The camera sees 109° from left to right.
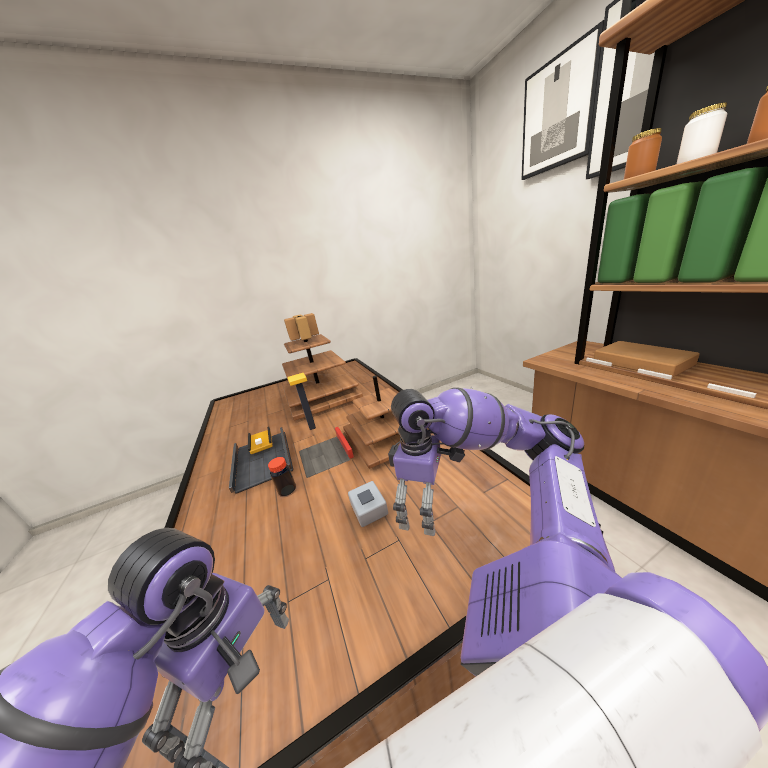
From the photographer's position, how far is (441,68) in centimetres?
233.9

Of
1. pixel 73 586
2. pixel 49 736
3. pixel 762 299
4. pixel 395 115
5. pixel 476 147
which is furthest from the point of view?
pixel 476 147

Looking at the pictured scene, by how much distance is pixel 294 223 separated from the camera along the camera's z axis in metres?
2.332

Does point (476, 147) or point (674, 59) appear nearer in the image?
point (674, 59)

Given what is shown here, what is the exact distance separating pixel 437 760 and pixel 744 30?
218.3 centimetres

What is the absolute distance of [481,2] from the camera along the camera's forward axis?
5.817 ft

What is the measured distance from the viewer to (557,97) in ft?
6.362

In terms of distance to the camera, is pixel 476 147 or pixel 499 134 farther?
pixel 476 147

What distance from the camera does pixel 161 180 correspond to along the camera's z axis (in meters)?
1.920

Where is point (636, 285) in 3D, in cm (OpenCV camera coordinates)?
(119.6, -46.7, 128.4)

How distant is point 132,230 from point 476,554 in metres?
2.841

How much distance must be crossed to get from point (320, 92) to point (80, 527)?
3.998 meters

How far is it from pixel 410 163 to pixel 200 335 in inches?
97.78

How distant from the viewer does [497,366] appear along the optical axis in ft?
11.055

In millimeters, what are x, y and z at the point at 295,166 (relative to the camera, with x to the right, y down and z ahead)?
(-723, -1776, 2213)

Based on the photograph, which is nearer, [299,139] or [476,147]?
[299,139]

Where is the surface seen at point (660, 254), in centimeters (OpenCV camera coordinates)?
(121.6, -57.0, 119.2)

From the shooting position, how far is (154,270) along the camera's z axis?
205.1cm

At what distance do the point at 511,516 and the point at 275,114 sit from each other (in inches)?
118.37

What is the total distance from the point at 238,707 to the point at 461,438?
702mm

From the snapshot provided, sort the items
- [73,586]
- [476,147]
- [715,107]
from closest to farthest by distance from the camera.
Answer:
1. [715,107]
2. [73,586]
3. [476,147]

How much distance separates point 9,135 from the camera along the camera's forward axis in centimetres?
160.1

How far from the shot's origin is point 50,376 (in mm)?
1992
